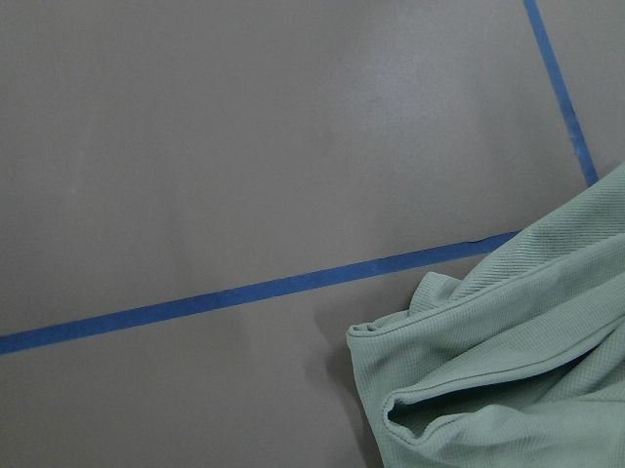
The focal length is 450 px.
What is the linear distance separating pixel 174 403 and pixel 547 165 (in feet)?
0.926

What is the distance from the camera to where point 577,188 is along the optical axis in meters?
0.308

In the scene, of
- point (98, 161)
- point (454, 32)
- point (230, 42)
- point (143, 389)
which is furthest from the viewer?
point (454, 32)

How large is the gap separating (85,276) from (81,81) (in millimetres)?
123

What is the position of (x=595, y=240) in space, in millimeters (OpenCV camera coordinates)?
(186, 2, 298)

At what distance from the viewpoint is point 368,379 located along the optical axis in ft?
0.857

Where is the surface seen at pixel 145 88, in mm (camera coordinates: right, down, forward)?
(-106, -94, 287)

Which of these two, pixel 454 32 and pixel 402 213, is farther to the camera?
pixel 454 32

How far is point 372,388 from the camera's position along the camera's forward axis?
261 millimetres

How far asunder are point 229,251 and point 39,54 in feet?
0.567

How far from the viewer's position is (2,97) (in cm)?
27.5

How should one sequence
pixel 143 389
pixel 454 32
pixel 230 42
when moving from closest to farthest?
pixel 143 389, pixel 230 42, pixel 454 32

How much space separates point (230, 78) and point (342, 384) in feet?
0.669

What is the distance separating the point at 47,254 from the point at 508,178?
291 millimetres

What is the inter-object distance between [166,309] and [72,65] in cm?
16.5

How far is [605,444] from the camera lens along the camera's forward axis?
259mm

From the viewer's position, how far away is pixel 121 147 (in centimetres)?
27.8

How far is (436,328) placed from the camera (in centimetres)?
27.0

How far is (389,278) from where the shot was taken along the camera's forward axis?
0.921 ft

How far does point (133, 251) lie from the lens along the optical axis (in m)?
0.267

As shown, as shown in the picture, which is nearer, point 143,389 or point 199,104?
point 143,389

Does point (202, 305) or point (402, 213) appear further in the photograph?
point (402, 213)

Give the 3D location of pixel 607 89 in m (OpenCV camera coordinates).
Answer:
(0.214, -0.107, 0.328)
